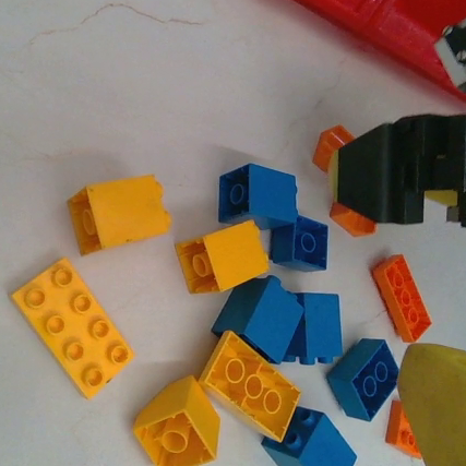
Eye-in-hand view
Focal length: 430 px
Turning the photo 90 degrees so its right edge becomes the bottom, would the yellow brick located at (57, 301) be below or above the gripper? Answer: above
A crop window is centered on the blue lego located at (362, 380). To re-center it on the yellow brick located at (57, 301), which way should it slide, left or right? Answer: left
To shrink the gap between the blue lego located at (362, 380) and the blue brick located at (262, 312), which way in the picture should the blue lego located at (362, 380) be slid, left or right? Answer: left
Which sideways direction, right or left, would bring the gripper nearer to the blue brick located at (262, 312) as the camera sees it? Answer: right
